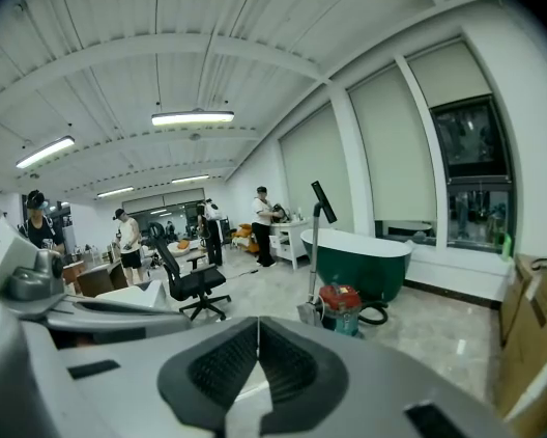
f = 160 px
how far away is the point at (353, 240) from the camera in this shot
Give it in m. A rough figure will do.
approximately 1.87m
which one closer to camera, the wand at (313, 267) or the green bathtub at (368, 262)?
the wand
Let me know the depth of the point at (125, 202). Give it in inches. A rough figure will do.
approximately 151in
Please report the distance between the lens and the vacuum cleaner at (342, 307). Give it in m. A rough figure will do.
approximately 0.85m
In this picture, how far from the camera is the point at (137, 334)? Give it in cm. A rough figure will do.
approximately 6cm
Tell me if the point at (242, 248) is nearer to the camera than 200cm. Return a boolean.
false
